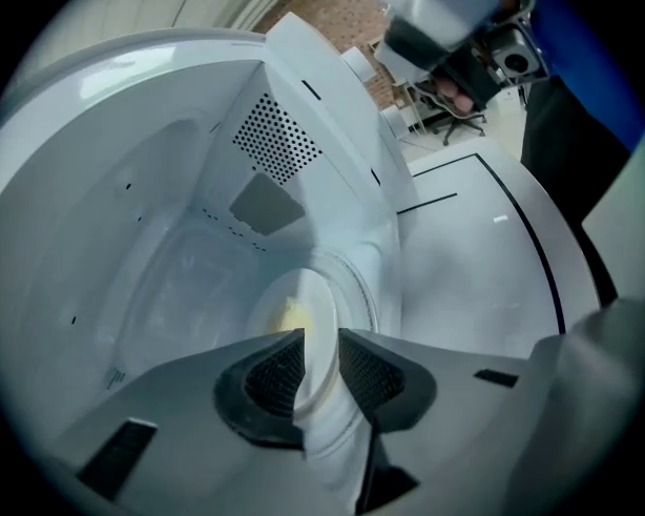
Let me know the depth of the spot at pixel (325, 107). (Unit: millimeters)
It's 93 millimeters away.
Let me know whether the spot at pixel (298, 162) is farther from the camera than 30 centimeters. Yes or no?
No
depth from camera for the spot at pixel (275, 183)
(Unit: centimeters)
About 15.0 centimeters from the camera.
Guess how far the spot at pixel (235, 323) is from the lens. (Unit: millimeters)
Roughly 242 millimeters from the viewpoint.
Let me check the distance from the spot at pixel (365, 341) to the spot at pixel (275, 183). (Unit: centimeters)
I'd say 15.7 centimeters.
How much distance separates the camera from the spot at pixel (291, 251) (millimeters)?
It's about 245 millimeters away.
